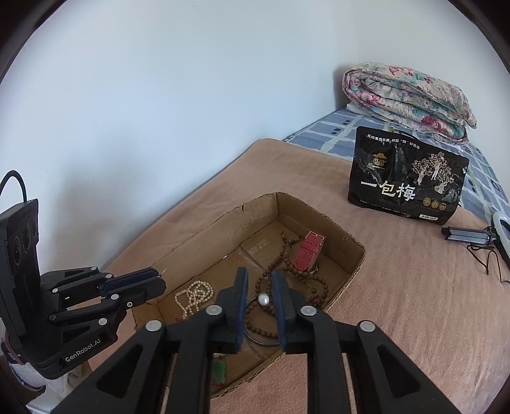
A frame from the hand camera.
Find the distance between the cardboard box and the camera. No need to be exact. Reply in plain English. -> Looks like 12 inches.
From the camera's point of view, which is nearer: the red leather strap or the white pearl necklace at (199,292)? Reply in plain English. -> Should be the red leather strap.
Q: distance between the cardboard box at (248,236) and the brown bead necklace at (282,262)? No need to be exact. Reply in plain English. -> roughly 3 inches
